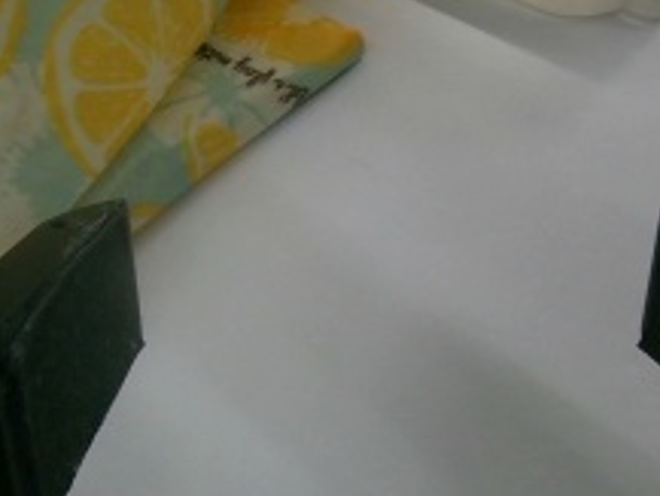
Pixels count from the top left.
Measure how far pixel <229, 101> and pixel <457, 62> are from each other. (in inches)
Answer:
They're about 2.6 in apart.
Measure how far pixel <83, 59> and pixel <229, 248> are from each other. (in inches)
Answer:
They're about 2.1 in apart.
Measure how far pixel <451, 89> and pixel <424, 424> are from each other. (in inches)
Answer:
They're about 3.6 in apart.
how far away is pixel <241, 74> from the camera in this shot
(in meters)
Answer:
0.169 m or so.
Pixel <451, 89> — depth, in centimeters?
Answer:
Maybe 17.8 cm.
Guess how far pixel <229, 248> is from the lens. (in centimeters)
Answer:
Pixel <229, 248> sits about 16.2 cm away.
